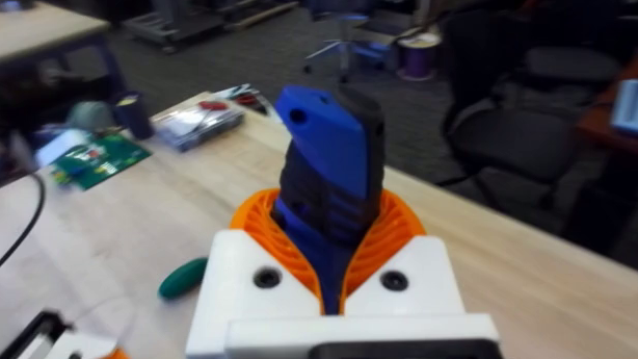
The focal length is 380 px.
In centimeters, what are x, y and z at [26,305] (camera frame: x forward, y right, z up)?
(58.0, -44.4, -19.1)

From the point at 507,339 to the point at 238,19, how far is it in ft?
14.10

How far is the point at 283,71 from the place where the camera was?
3.19m

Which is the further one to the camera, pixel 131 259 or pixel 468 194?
pixel 468 194

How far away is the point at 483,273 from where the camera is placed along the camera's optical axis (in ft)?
1.90

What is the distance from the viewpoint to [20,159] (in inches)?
38.40

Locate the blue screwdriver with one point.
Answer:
[330,147]

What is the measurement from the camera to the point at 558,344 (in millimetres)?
489

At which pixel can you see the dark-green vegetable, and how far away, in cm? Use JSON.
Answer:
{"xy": [182, 279], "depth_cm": 56.3}

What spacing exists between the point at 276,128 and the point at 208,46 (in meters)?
3.19

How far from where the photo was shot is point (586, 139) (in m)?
1.01

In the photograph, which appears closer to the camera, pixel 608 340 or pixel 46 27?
pixel 608 340

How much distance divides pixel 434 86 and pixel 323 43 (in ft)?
4.21

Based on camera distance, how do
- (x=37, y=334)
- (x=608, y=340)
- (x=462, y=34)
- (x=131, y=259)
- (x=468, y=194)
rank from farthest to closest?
(x=468, y=194) → (x=462, y=34) → (x=131, y=259) → (x=608, y=340) → (x=37, y=334)

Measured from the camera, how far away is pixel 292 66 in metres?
3.26

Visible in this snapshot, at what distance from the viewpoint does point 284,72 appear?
317.2 centimetres

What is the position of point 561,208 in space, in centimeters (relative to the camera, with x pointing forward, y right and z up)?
(180.4, 115.2, -13.8)

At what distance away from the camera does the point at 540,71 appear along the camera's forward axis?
1.78m

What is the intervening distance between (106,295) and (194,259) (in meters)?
0.14
